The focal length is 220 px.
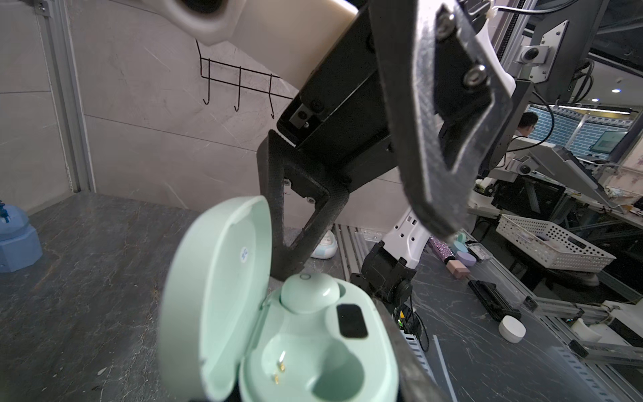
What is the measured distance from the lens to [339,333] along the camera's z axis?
0.064 meters

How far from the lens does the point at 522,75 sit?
0.587m

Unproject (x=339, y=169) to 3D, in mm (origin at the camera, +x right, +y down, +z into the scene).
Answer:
(12, -13, 149)

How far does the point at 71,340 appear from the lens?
0.314m

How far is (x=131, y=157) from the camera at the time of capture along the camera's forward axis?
0.632 metres

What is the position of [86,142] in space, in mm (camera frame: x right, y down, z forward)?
(-629, -118, 601)

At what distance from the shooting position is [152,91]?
573 mm

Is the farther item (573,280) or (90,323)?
(573,280)

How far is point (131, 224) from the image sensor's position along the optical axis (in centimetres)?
53.3

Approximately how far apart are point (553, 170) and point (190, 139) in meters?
0.990

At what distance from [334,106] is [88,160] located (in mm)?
819

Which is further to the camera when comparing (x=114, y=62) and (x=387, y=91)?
(x=114, y=62)

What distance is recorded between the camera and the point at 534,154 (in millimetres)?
639

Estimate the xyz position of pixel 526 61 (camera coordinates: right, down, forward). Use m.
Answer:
(0.515, -0.302, 0.562)

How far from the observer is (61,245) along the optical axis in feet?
1.440

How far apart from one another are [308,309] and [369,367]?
2.5 cm

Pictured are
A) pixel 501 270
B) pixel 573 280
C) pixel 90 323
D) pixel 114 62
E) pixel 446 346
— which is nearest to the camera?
pixel 90 323

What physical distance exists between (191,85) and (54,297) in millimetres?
471

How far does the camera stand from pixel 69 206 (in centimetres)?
53.6

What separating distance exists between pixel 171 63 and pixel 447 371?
85.1cm

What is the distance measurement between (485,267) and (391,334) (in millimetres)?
856

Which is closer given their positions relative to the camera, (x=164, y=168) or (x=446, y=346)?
(x=446, y=346)

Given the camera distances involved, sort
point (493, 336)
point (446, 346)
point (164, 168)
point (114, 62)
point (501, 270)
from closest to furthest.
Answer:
point (446, 346) < point (493, 336) < point (114, 62) < point (164, 168) < point (501, 270)
